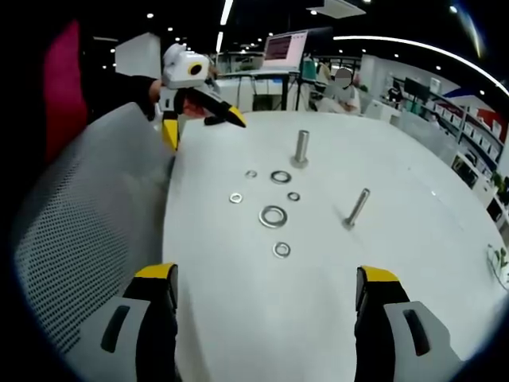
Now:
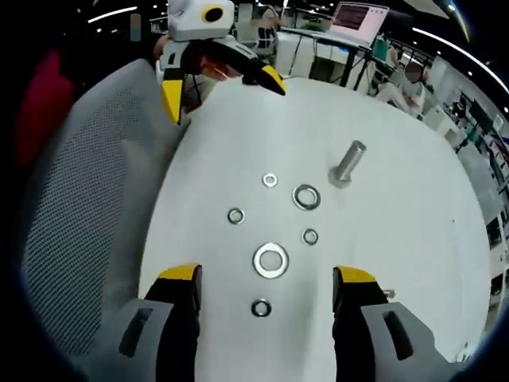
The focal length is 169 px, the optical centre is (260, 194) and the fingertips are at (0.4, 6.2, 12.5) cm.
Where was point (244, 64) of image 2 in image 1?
[216, 107]
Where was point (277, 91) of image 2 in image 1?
[239, 124]
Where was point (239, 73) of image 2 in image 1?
[212, 113]
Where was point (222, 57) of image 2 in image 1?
[200, 101]
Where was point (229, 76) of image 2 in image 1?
[204, 115]
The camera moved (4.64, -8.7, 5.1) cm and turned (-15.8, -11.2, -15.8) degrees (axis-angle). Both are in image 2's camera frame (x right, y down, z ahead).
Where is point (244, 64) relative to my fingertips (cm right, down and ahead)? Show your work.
In image 1: (216, 107)
Lens distortion: too large to triangulate
Depth ≈ 17.1 cm
Right of the camera ≈ -2.1 cm
Down from the camera ≈ -16.8 cm
From the fingertips = (right, down, depth) - fingertips = (-2.1, -16.8, 17.1) - (0.4, 6.2, 12.5) = (-2.5, -23.0, 4.6) cm
If I closed now, would that point be between the fingertips? no
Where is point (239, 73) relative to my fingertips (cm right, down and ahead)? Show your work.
In image 1: (212, 113)
Lens distortion: too large to triangulate
Depth ≈ 18.6 cm
Right of the camera ≈ -2.8 cm
Down from the camera ≈ -16.5 cm
From the fingertips = (right, down, depth) - fingertips = (-2.8, -16.5, 18.6) - (0.4, 6.2, 12.5) = (-3.2, -22.7, 6.1) cm
If I closed now, would that point be between the fingertips? no
